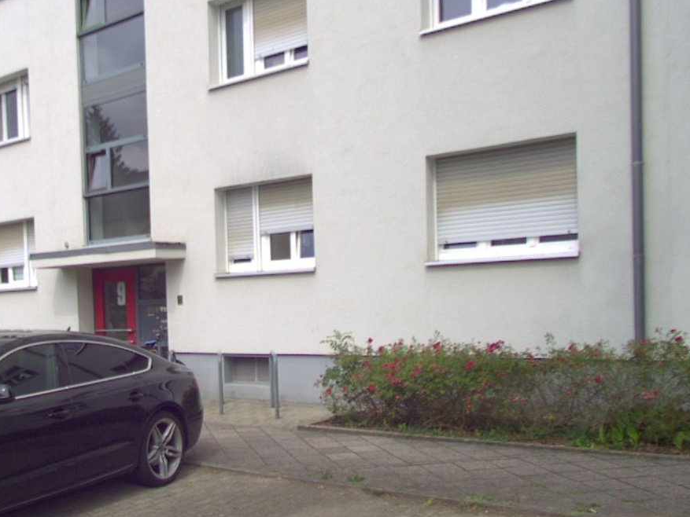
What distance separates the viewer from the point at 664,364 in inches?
334

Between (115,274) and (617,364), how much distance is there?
846 cm

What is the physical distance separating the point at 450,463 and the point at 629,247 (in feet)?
10.8

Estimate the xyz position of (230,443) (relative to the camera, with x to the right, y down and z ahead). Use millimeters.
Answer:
(-1271, 2013, 8633)

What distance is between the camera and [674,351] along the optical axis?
29.4 ft

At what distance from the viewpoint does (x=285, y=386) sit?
11350 millimetres

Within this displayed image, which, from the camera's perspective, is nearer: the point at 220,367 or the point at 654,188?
the point at 654,188

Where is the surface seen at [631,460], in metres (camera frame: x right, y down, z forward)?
(2.45, 1.75, 7.51)

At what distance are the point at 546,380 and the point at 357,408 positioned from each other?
2034 mm

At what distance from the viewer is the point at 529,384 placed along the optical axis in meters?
8.71

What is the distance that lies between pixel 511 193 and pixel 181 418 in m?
5.20

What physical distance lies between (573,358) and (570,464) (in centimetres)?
222

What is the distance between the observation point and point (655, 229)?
9251 millimetres

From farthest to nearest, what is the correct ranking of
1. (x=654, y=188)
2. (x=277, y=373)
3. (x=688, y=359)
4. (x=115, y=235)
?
1. (x=115, y=235)
2. (x=277, y=373)
3. (x=654, y=188)
4. (x=688, y=359)

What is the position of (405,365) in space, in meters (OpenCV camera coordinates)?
(0.65, 1.18, 9.11)

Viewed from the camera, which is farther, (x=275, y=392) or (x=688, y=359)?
(x=275, y=392)

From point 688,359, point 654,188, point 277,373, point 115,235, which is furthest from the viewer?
point 115,235

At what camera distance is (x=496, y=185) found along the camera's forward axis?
1035cm

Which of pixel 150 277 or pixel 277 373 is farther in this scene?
pixel 150 277

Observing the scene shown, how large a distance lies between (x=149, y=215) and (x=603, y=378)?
23.9 ft

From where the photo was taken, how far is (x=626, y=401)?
7984 mm

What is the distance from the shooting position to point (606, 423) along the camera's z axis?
27.2ft

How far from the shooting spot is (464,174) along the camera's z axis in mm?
10503
